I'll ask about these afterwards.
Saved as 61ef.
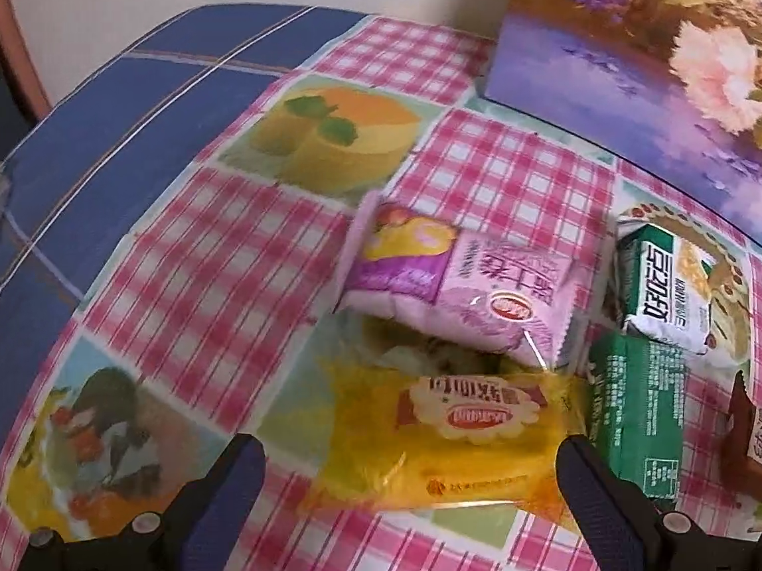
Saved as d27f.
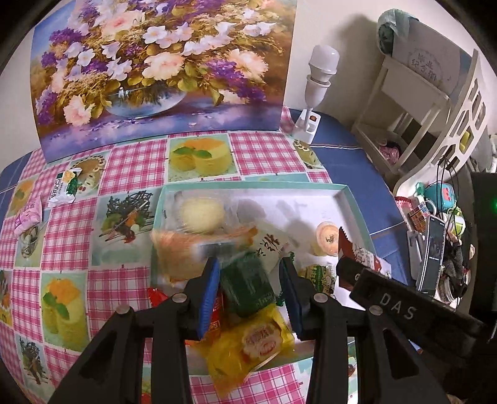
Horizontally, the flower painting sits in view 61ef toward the right.
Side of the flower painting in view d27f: left.
